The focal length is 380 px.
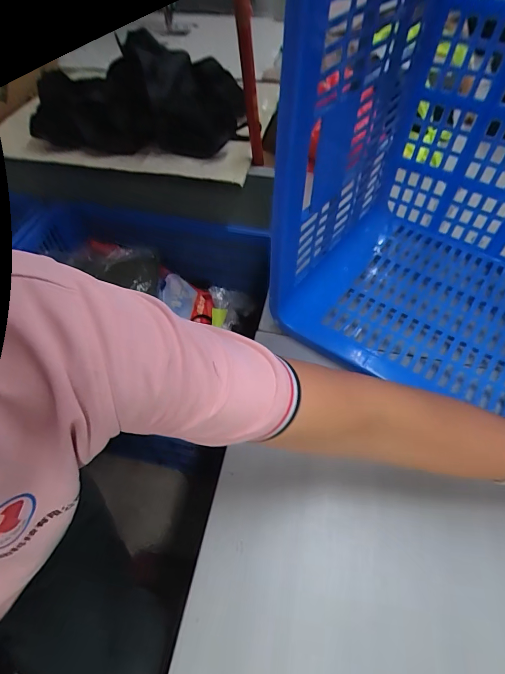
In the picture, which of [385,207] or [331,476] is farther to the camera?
[385,207]

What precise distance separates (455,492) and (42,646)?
1.507 ft

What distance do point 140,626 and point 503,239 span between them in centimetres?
67.8

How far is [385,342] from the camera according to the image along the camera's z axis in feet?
1.638

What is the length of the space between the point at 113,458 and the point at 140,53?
98.4cm

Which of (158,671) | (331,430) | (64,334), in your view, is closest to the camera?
(64,334)

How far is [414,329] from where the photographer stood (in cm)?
50.8

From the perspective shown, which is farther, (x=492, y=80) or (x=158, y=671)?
(x=492, y=80)

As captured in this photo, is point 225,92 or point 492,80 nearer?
point 492,80

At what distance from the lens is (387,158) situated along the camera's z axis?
1.801 feet

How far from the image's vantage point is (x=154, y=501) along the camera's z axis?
1.081 meters

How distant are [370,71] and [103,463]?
111.1cm

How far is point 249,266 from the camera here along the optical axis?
2.946 ft

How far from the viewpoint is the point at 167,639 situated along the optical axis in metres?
0.389

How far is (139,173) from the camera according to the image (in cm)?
75.0

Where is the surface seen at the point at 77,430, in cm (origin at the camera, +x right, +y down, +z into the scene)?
(-9.1, 4.8, 19.6)

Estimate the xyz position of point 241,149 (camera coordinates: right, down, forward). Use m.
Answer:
(-0.022, -0.387, 0.780)

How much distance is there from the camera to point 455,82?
1.553 feet

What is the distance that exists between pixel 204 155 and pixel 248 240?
19.4 cm

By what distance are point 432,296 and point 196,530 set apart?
0.876 metres

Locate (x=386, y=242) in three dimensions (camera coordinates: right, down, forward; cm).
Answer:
(21.9, -15.4, 61.7)

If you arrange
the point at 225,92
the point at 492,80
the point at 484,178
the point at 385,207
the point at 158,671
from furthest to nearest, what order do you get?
the point at 225,92 → the point at 385,207 → the point at 484,178 → the point at 492,80 → the point at 158,671

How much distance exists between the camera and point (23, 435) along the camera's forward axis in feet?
0.598
